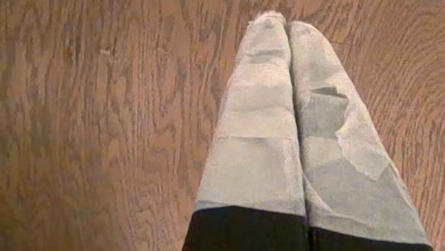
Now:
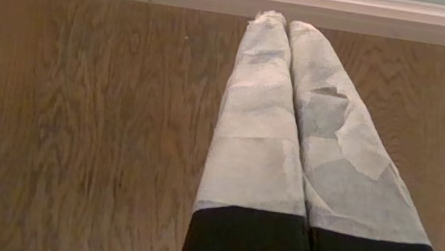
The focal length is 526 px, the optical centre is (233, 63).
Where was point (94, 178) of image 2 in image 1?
[83, 44]
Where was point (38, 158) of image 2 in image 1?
[13, 19]
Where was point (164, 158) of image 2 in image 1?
[166, 20]
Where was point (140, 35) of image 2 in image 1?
out of view
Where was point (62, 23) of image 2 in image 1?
out of view
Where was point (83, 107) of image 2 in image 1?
out of view
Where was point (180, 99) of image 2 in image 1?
out of view
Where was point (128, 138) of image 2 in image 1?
out of view
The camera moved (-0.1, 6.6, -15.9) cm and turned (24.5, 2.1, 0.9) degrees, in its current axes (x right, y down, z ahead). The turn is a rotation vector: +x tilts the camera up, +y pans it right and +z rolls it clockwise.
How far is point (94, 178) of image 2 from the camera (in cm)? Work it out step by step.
Same point in image 1: (83, 44)
Lens distortion: small
Corrected for the turn = (83, 44) rotated by (-24.5, -2.1, -0.9) degrees = (50, 284)
Parallax in y = 284 - 178 = 106 px
Pixels from centre = 284 - 63 = 221 px
Depth = (focal length * move down - pixels from centre * move ahead) / parallax = (526 * 6.6 - 221 * (-15.9)) / 106 = (3471.6 - (-3513.9)) / 106 = 6985.5 / 106 = 65.9 cm
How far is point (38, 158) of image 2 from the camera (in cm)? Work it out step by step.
Same point in image 1: (13, 19)
Lens distortion: small
Corrected for the turn = (13, 19) rotated by (-24.5, -2.1, -0.9) degrees = (-23, 257)
Parallax in y = 257 - 158 = 99 px
Pixels from centre = 257 - 63 = 194 px
Depth = (focal length * move down - pixels from centre * move ahead) / parallax = (526 * 6.6 - 194 * (-15.9)) / 99 = (3471.6 - (-3084.6)) / 99 = 6556.2 / 99 = 66.2 cm
